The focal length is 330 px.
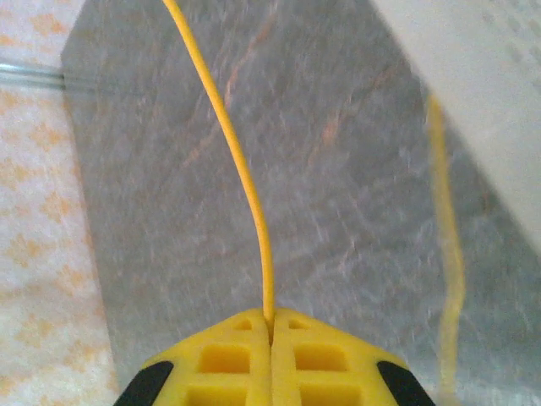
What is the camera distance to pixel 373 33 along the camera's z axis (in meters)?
0.189

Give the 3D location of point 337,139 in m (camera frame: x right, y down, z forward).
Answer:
(0.041, -0.039, 0.214)

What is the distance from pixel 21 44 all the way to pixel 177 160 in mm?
460

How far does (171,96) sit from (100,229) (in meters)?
0.321

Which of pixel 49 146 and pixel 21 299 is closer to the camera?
pixel 21 299

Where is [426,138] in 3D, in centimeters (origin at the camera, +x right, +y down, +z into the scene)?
(8.1, -3.3, 17.5)

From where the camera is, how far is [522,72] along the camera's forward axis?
0.472 ft

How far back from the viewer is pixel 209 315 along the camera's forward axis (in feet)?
1.124

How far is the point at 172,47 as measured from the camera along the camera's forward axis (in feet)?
1.120

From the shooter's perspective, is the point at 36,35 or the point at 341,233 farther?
the point at 36,35

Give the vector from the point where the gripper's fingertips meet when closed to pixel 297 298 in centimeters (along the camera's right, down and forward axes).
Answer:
(1.8, 3.9, 15.9)

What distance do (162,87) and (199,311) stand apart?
249mm

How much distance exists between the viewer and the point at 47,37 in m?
0.568

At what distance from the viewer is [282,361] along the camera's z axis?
0.064 m

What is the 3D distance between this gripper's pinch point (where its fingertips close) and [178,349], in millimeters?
32

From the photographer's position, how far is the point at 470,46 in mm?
156

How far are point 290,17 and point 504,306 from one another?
0.714 ft

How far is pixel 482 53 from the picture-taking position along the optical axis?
0.153 m

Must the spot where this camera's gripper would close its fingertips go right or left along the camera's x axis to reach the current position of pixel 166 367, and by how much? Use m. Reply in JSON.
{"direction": "left", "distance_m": 0.021}

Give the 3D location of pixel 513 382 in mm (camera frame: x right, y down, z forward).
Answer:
(116, 88, 158)

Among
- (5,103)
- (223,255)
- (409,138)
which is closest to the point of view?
(409,138)

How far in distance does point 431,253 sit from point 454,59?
0.100 m

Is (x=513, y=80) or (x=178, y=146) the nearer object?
(x=513, y=80)

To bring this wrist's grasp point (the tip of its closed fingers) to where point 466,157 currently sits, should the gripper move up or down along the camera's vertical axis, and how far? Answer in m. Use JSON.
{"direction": "up", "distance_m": 0.056}

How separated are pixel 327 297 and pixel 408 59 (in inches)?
6.23

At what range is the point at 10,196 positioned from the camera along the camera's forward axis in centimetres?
59.1

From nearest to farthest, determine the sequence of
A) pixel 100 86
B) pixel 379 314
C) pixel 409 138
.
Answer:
pixel 409 138
pixel 379 314
pixel 100 86
